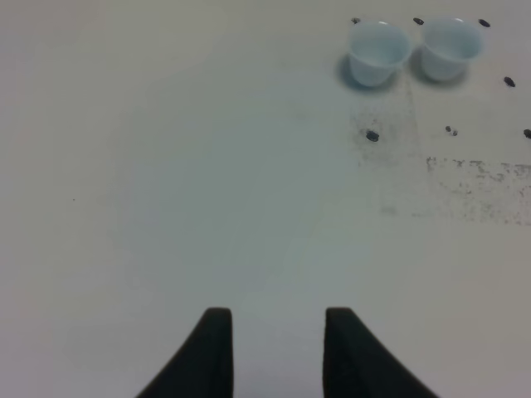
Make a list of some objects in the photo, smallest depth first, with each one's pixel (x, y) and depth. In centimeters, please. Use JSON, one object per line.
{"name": "white cup", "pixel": [377, 49], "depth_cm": 46.1}
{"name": "white cup", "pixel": [450, 44], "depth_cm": 47.5}

